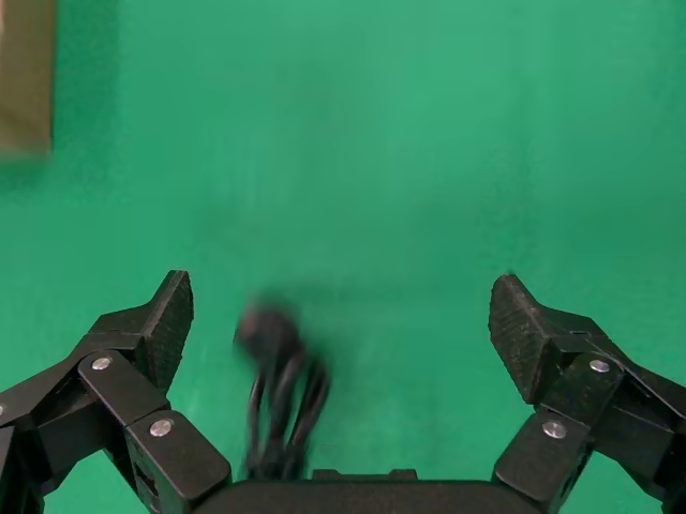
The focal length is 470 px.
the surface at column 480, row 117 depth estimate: 27 cm.
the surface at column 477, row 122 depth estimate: 27 cm.
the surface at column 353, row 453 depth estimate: 26 cm.
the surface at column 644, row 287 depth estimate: 26 cm.
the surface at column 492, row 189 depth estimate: 27 cm.
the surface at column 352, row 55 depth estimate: 28 cm.
